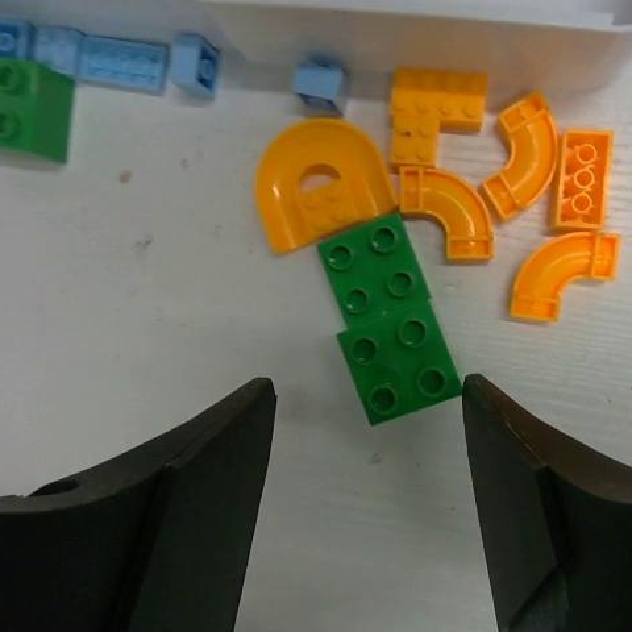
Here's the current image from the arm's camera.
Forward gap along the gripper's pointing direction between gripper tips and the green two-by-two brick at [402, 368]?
0.020 m along the approach axis.
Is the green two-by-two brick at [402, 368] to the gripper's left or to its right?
Pretty sure it's right.
